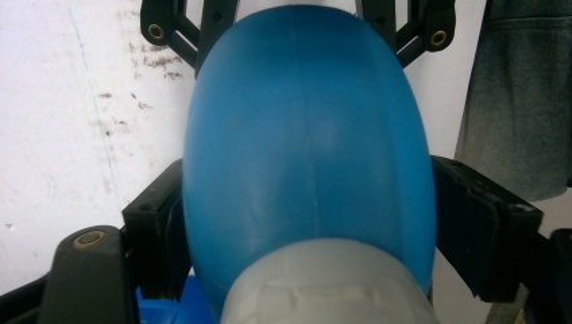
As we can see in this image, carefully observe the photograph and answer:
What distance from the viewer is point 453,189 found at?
80 millimetres

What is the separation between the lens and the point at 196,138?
6.5 cm

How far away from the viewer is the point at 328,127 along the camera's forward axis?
60 mm

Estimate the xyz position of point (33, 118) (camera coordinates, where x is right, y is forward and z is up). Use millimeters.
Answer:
(-213, 244, 37)

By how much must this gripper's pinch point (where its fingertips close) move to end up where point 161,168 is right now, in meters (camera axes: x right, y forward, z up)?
(-0.119, 0.143, 0.002)

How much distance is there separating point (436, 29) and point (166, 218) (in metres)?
0.088

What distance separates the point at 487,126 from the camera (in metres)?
0.345

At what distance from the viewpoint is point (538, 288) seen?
2.49 inches

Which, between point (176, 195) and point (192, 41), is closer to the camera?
point (176, 195)

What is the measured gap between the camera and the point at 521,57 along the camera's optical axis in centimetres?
31.8

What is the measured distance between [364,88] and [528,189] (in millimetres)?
415

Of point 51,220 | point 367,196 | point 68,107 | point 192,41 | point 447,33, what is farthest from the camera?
point 51,220

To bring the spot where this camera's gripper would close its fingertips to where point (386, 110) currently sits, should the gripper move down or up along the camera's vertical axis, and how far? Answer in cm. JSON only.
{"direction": "up", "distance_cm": 1.9}

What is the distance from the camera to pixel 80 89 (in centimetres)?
23.5

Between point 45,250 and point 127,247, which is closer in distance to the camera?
point 127,247

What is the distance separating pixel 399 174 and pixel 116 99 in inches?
9.63

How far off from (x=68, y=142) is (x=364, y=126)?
279 mm

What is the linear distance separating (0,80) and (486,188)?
331mm

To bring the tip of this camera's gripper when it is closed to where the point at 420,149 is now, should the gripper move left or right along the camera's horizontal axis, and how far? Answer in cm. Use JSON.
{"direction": "right", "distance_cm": 2.0}

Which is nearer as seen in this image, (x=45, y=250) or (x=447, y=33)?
(x=447, y=33)

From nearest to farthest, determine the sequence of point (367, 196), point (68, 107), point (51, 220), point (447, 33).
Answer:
point (367, 196), point (447, 33), point (68, 107), point (51, 220)

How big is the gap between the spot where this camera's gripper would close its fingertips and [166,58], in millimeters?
174

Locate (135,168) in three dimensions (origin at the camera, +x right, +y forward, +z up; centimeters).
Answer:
(-13.3, 25.7, -0.5)

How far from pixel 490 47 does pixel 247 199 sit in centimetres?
39.5

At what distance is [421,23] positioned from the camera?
3.22 inches

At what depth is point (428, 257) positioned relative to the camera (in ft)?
0.216

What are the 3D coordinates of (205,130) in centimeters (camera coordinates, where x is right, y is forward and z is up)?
(-1.8, 6.4, 0.7)
